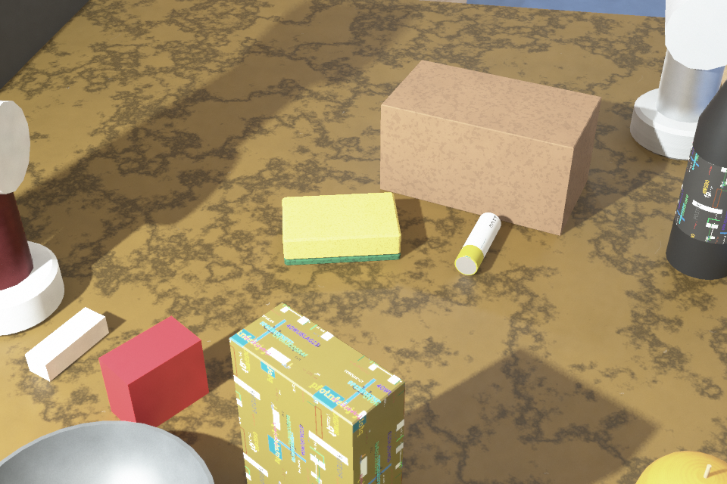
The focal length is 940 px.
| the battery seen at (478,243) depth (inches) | 32.7 |
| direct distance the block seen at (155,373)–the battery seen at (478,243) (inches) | 12.3 |
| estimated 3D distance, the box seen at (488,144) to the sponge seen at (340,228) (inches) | 6.0 |
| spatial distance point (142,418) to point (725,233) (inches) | 19.5 |
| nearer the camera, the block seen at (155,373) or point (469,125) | block seen at (155,373) |
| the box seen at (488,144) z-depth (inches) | 33.5 |
